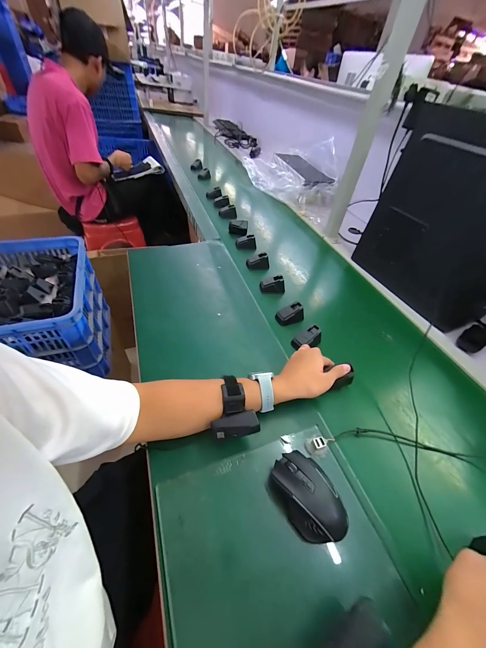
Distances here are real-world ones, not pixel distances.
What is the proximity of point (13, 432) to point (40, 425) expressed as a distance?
0.093 ft

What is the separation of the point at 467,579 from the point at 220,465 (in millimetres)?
302

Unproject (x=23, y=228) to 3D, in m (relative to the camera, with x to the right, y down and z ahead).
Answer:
(-1.679, -0.717, 1.975)

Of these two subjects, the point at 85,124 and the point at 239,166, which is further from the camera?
the point at 239,166

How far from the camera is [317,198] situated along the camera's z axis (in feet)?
3.744

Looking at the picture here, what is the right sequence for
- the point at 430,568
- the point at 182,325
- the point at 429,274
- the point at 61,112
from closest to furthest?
the point at 430,568
the point at 182,325
the point at 429,274
the point at 61,112

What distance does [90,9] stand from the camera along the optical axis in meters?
1.697

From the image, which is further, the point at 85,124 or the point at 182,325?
the point at 85,124

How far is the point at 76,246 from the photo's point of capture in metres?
0.875

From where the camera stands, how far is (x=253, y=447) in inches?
15.34

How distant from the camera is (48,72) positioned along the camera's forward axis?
43.47 inches

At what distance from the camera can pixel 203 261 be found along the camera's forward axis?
30.03 inches

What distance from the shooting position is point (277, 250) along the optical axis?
1295mm

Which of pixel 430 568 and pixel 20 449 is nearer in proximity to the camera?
pixel 20 449

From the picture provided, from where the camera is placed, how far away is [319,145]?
1239mm

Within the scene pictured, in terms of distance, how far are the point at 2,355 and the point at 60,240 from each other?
2.563ft

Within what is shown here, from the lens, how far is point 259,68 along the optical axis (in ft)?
6.159

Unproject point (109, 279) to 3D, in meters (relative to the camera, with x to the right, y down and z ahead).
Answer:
(-0.569, -0.181, 1.081)

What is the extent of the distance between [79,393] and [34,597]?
203mm

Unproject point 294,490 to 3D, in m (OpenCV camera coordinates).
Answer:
(0.069, 0.227, 0.319)

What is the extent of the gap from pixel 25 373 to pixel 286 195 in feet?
3.855

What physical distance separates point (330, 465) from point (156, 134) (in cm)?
233.6

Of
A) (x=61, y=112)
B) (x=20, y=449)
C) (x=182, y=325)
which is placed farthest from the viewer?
(x=61, y=112)
